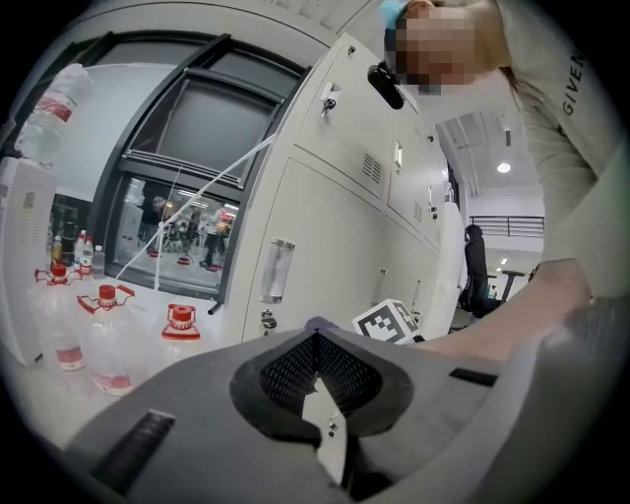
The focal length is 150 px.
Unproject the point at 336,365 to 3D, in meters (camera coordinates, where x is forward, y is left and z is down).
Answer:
(0.075, -0.012, 0.067)

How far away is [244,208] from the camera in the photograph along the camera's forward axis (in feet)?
2.72

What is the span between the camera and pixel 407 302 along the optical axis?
0.50 meters

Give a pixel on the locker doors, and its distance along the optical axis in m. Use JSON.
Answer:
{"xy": [325, 197], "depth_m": 0.282}

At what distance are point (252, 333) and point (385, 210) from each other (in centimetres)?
42.8

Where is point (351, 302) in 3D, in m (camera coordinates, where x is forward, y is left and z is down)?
(0.341, -0.086, 0.120)

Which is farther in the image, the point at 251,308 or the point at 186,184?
the point at 186,184

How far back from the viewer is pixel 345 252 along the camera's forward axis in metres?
0.32

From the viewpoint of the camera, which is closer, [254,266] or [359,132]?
[254,266]

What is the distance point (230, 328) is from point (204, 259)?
778 mm

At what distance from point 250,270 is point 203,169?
880mm

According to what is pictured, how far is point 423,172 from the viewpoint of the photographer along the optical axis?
0.54m

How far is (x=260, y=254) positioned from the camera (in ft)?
0.75

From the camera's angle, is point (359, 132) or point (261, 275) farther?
point (359, 132)

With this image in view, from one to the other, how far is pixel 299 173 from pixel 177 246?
90.0cm

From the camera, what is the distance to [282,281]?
9.82 inches

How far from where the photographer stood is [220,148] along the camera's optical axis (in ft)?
2.37

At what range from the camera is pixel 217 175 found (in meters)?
0.72
